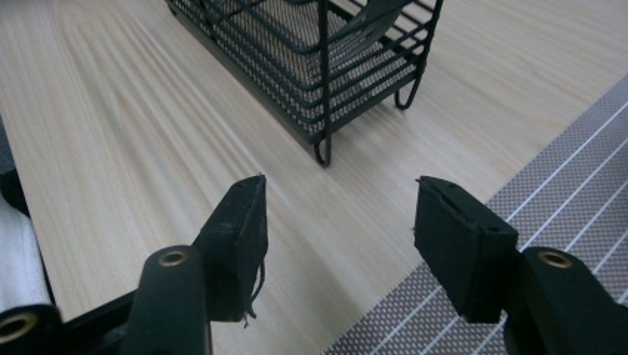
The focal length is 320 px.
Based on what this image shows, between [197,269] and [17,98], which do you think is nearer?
[197,269]

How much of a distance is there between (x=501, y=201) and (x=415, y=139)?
5.4 cm

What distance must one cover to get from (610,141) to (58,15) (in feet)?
1.320

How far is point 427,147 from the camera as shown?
0.180 meters

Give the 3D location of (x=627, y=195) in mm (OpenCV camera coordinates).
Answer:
(156, 9, 159)

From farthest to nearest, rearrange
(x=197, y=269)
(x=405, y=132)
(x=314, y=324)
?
(x=405, y=132), (x=314, y=324), (x=197, y=269)

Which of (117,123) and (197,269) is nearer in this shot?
(197,269)

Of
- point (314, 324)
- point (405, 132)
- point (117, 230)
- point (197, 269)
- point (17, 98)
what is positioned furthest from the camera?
point (17, 98)

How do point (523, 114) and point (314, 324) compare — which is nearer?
point (314, 324)

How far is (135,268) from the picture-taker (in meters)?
0.151

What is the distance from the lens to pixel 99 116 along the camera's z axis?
203 mm

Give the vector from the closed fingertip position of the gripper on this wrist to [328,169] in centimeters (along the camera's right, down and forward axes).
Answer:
(-0.1, -1.1, 6.2)

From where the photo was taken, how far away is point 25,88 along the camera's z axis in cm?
22.0

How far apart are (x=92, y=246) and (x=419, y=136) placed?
0.181m

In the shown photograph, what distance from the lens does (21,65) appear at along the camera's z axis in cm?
23.3

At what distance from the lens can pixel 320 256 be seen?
0.493ft

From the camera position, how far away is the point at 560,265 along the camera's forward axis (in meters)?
0.062

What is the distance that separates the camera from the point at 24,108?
8.25 inches

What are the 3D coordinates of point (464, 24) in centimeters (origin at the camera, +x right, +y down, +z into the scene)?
(11.1, -11.3, 23.6)

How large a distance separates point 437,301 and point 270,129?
0.412 feet

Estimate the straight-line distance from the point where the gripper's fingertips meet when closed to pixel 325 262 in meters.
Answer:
0.049

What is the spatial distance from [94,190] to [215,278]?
14.4 centimetres

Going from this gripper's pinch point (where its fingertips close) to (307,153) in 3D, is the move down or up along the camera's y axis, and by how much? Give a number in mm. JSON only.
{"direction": "up", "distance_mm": 20}

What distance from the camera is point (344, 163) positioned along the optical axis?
0.177 m

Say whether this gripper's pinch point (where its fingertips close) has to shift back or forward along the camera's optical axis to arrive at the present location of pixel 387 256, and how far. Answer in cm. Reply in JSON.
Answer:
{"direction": "forward", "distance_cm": 3.6}

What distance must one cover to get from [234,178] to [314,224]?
51 millimetres

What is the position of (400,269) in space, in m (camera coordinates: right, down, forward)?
(0.039, 0.042, 0.145)
